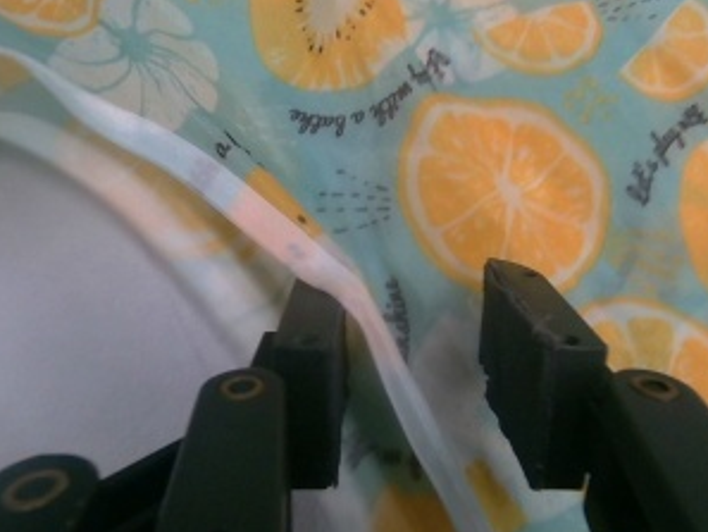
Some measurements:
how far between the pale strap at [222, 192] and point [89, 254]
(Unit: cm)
It's about 4.1 centimeters.
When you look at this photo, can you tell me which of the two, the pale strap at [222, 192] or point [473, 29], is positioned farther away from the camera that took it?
It's point [473, 29].
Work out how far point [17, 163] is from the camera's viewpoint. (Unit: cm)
Around 12.1 centimeters.
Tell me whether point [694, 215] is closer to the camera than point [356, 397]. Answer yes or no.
no
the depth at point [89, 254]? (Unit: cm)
Its depth is about 11.6 centimeters.
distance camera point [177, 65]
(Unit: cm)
Roughly 13.0 centimeters from the viewpoint.
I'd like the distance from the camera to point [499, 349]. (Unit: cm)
It's roughly 8.5 centimeters from the lens.
